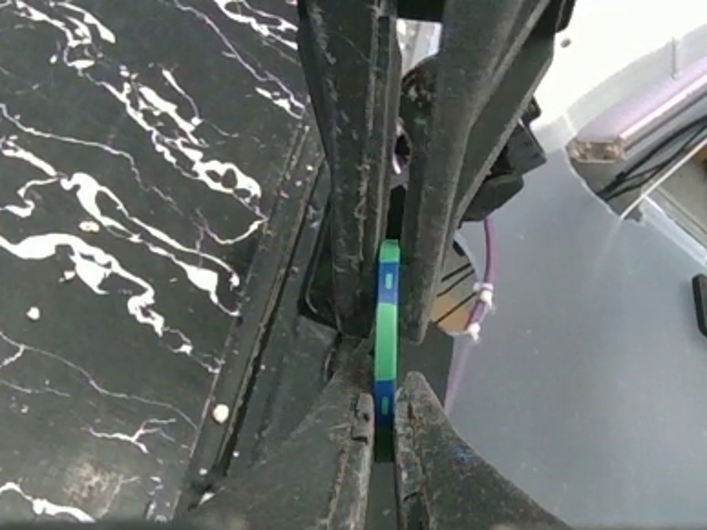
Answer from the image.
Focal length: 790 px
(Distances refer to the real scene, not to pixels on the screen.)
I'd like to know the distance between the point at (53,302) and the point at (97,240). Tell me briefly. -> Somewhere around 4.5 centimeters.
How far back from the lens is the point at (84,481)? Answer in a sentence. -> Its depth is about 34.5 centimeters.
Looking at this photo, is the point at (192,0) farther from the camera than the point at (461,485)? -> yes
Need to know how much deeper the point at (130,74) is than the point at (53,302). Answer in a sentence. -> The point at (130,74) is farther by 10.2 centimeters.
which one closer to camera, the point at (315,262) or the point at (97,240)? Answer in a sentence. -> The point at (97,240) sits closer.
